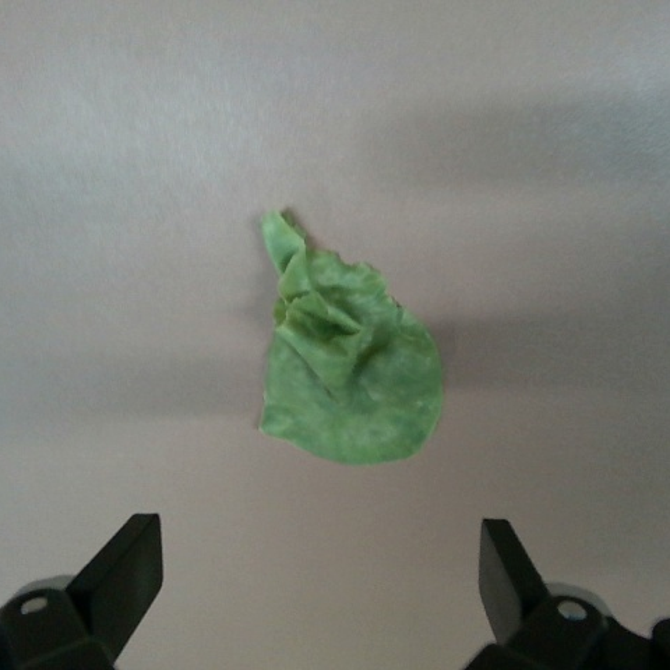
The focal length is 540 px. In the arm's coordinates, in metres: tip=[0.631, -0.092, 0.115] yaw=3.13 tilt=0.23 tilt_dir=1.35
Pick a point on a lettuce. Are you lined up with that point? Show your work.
Lettuce: pixel (349, 366)
Spot straight below the gripper: (345, 399)
Error right in the picture ≈ 0.003 m
Error up in the picture ≈ 0.020 m
Picture right, in the arm's axes = (cos(yaw), sin(yaw)) = (cos(3.13), sin(3.13)) = (-1.000, 0.012)
Picture up, in the arm's axes = (-sin(yaw), cos(yaw)) = (-0.012, -1.000)
Move = error right · picture right + error up · picture up = 0.003 · (-1.000, 0.012) + 0.020 · (-0.012, -1.000) = (-0.003, -0.020) m
Target = tip + move = (0.631, -0.092) + (-0.003, -0.020) = (0.628, -0.112) m
Distance to move = √((-0.003)² + (-0.020)²) = 0.02022 m
Lined up (within 0.02 m)? 0.02022 ≥ 0.02, so no
